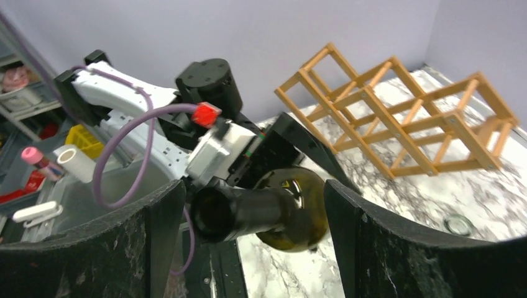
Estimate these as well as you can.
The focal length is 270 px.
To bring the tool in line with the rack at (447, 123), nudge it right.
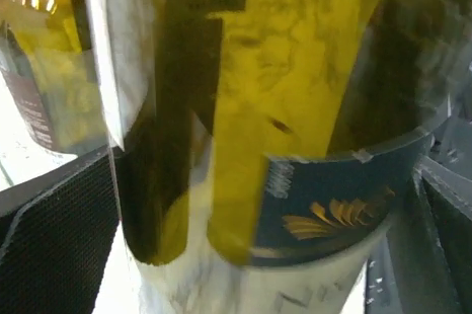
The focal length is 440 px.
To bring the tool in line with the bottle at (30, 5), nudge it left.
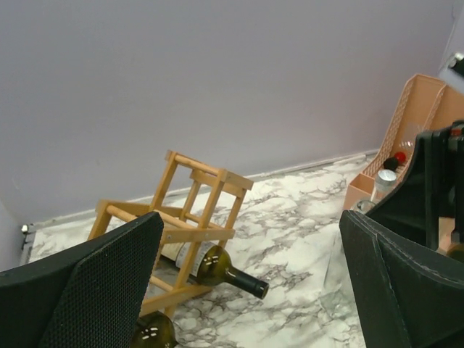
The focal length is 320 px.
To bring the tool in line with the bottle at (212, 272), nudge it left.
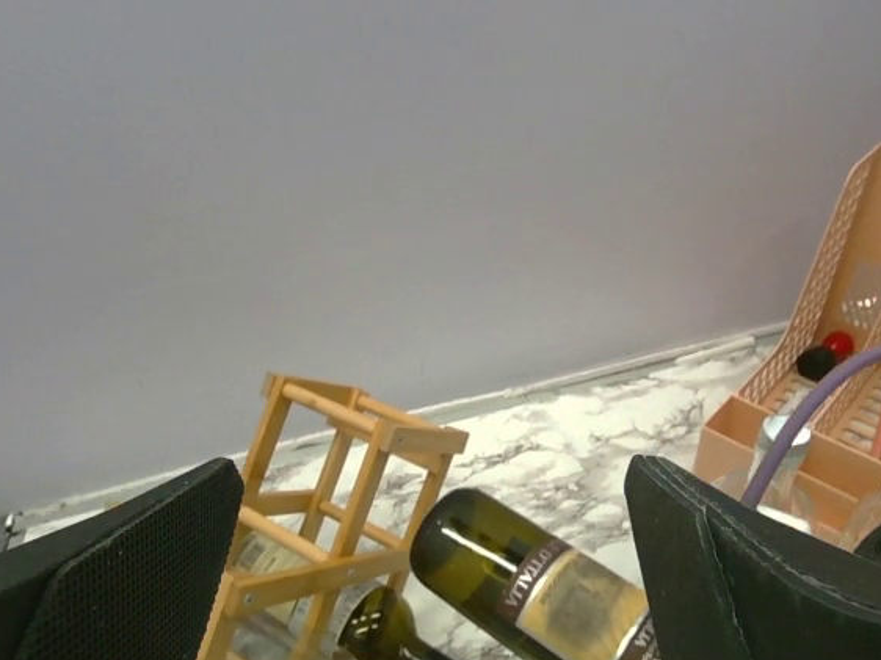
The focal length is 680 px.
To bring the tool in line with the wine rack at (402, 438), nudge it left.
